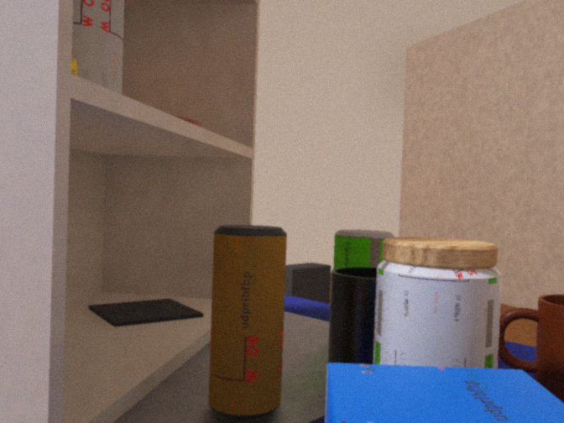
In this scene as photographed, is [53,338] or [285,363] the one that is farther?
[285,363]

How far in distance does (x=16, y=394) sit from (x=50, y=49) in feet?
0.613

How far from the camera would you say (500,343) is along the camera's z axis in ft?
1.516

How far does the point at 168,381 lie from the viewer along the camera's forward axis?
45.4 centimetres

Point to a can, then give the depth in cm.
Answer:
(247, 321), 37.3 cm

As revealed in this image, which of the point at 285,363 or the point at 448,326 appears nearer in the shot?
the point at 448,326

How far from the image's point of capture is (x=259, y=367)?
37.6cm

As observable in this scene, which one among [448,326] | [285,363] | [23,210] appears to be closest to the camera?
[23,210]

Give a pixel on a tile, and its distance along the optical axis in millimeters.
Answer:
[143, 312], 629 millimeters

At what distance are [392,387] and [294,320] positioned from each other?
1.480ft

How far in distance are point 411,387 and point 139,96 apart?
623 mm

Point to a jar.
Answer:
[437,303]

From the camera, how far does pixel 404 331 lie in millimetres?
346

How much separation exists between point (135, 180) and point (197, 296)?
7.24 inches

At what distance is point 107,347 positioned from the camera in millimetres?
501

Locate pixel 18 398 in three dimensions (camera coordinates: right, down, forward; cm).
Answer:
(-14.2, 10.1, 30.0)

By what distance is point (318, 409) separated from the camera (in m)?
0.399

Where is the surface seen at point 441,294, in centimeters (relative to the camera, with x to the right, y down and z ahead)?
(10.1, 5.2, 33.5)

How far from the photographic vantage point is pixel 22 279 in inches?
11.74

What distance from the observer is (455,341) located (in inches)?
13.17
